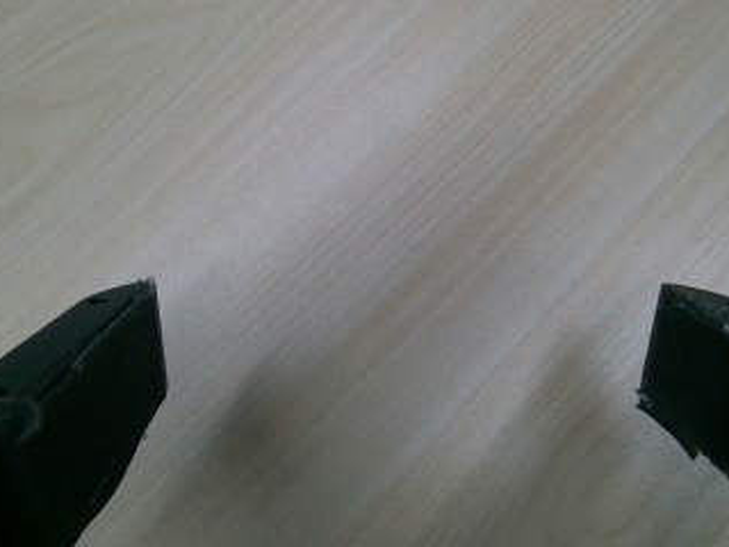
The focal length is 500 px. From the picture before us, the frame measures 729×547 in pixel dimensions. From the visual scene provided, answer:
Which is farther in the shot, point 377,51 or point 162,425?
point 377,51

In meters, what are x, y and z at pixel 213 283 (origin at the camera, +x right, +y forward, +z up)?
(-0.037, 0.121, -0.003)

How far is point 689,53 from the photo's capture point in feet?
0.435

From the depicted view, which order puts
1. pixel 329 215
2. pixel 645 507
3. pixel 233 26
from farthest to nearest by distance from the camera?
pixel 233 26
pixel 329 215
pixel 645 507

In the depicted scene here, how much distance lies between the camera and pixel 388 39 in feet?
0.460

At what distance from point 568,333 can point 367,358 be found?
0.046 metres

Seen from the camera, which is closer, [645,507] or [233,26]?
[645,507]

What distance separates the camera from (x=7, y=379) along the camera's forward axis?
2.34 inches

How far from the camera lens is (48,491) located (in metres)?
0.060

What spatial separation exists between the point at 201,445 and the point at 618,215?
11.2 cm

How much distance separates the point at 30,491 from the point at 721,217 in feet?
0.472

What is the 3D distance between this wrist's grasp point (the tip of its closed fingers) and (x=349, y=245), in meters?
0.020

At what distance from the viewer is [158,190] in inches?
5.12

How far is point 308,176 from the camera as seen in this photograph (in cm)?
12.8

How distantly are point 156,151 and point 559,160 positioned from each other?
0.106 metres

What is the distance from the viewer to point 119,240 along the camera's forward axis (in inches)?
4.97

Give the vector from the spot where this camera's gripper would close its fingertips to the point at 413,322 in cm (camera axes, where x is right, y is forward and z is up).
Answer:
(0.3, 0.2, -0.4)

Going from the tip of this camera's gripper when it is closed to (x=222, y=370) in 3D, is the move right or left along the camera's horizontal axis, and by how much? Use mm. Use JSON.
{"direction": "left", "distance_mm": 41}

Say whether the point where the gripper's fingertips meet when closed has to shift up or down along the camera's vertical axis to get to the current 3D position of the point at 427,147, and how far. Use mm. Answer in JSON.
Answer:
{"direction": "up", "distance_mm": 40}

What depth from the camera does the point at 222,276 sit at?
4.78 inches

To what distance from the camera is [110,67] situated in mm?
143

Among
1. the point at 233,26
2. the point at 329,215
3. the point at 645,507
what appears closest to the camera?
the point at 645,507

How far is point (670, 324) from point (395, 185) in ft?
0.227

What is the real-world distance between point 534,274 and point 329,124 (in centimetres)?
6.6

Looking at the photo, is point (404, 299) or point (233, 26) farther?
point (233, 26)

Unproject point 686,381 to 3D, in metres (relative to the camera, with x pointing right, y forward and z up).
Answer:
(0.051, 0.078, -0.017)

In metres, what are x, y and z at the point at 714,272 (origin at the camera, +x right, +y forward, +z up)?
(0.081, 0.115, 0.000)
